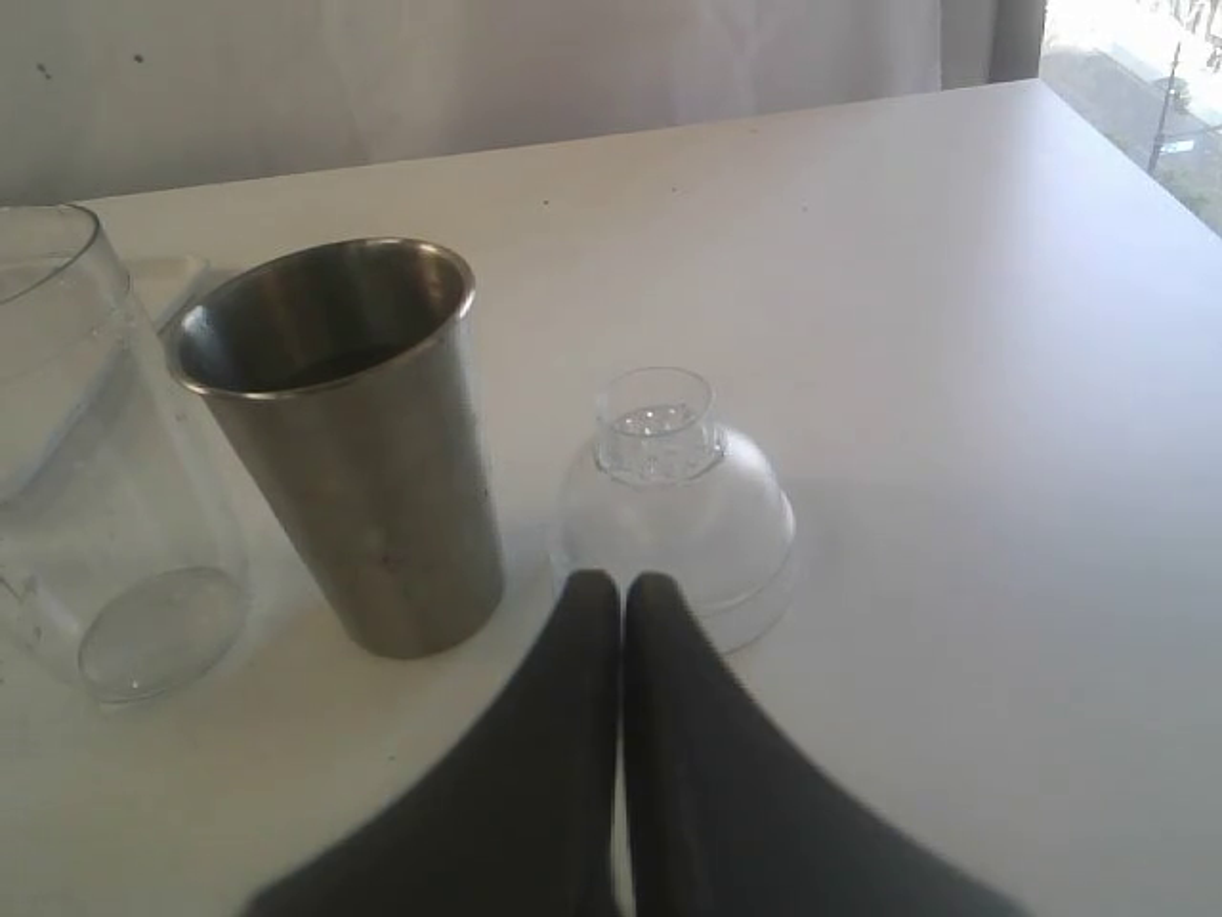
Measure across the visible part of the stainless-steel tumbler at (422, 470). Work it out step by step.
Physical span: about 13.8 cm
Edges: (279, 259), (501, 586)
Span in the image = sqrt((501 - 279)^2 + (586 - 259)^2) = 395 px
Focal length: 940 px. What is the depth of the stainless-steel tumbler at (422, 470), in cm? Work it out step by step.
Depth = focal length * physical span / span in the image = 940 * 13.8 / 395 = 32.8 cm
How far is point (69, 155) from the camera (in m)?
0.76
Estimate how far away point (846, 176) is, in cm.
61.7
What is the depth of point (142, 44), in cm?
71.4
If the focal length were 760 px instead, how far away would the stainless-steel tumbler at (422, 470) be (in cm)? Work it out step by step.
Depth = focal length * physical span / span in the image = 760 * 13.8 / 395 = 26.6 cm
